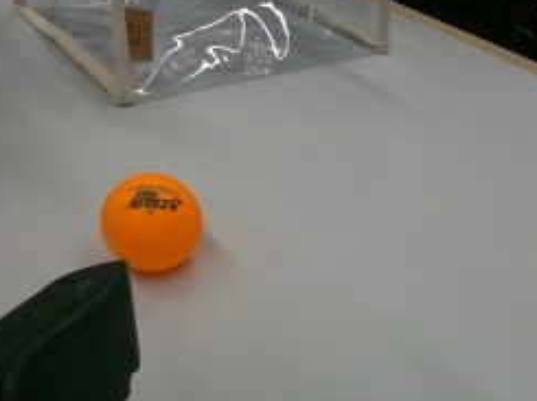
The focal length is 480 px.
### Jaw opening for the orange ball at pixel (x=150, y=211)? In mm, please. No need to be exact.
37 millimetres

